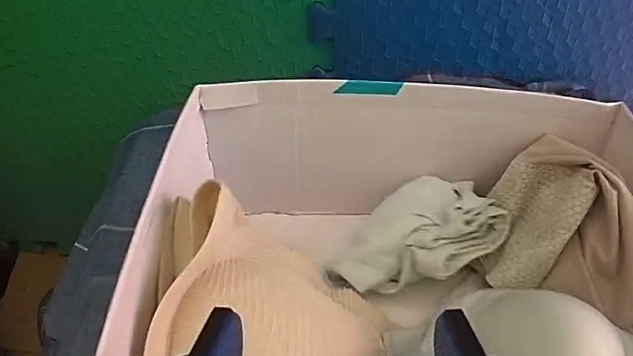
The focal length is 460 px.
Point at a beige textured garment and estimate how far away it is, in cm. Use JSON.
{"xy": [576, 210], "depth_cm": 24.1}
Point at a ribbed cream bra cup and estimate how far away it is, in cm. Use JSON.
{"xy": [263, 314], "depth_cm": 19.5}
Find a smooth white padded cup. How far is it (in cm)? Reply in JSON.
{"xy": [553, 351], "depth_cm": 17.3}
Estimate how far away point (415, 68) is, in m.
0.463
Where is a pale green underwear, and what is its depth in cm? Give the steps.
Pixel: (427, 236)
Endpoints: (342, 281), (484, 197)
Size in pixels = sqrt((484 - 342)^2 + (281 - 197)^2) = 165 px
True size ≈ 10.4 cm
Distance from the camera = focal length * true size / size in pixels = 460 * 10.4 / 165 = 29.0 cm
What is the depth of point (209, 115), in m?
0.276
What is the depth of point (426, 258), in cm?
26.5
